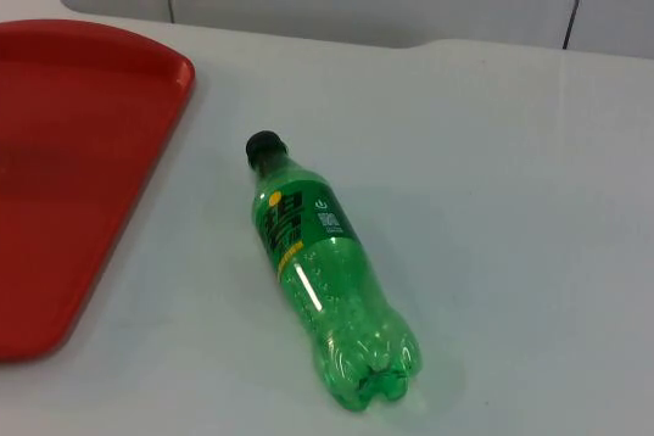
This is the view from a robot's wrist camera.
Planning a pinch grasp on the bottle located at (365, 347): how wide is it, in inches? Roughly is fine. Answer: around 2 in
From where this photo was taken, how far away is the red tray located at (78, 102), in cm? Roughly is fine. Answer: around 66 cm
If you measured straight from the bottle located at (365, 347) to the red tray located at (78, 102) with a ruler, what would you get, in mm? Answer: around 388 mm
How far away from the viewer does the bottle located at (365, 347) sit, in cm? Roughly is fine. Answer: around 44 cm
